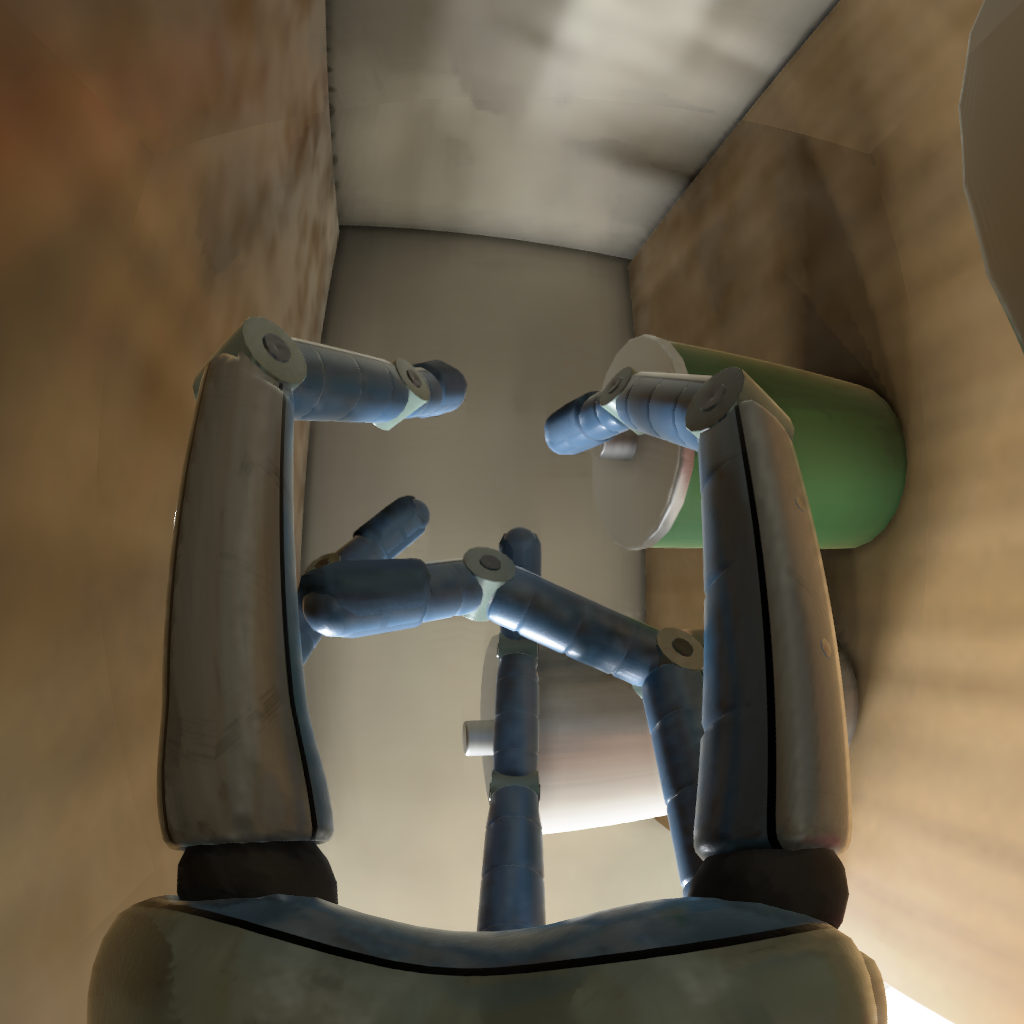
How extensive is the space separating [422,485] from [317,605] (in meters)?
0.33

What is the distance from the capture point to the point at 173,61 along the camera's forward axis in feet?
0.28

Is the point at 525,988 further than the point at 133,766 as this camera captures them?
No

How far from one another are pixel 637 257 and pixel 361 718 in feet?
1.61

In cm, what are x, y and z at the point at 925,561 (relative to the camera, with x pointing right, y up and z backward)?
(17.8, -2.1, -17.9)

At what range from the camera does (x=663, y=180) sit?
377 millimetres

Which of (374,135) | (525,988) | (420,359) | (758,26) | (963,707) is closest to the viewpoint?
(525,988)

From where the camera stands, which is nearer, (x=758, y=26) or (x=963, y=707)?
(x=963, y=707)

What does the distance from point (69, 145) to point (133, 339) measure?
59mm

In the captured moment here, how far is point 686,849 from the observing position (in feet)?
0.25

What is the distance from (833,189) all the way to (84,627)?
0.37 metres

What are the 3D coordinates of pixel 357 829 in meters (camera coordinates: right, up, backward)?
(-0.128, -0.263, -0.371)

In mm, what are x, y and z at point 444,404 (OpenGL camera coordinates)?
(-18, 29, -140)

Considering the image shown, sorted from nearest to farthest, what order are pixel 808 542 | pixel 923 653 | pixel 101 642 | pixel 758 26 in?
pixel 808 542 → pixel 101 642 → pixel 923 653 → pixel 758 26

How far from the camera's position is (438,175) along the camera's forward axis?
1.249ft

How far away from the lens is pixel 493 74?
0.27 meters

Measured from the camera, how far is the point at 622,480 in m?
0.21

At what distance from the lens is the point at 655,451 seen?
18.2 centimetres

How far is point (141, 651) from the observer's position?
0.12 meters

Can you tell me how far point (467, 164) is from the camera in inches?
14.50

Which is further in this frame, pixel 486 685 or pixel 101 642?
pixel 486 685

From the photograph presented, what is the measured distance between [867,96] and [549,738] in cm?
34.9

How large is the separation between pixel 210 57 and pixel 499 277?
0.38m
